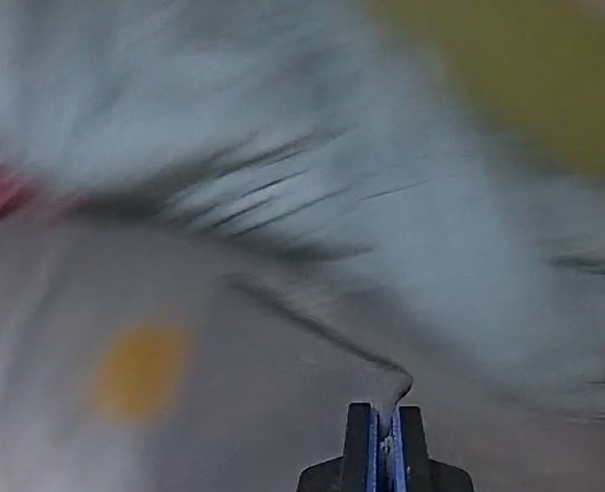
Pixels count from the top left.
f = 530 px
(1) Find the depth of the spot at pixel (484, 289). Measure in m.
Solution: I'd estimate 0.515 m.
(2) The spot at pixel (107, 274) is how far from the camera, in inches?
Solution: I'd estimate 16.6 in.
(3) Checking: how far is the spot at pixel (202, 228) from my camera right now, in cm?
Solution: It's roughly 56.9 cm from the lens.
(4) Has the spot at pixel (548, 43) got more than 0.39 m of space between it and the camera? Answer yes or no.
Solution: yes
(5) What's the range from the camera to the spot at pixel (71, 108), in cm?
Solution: Around 40.8 cm.
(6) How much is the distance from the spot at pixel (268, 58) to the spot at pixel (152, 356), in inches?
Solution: My estimate is 12.3 in.
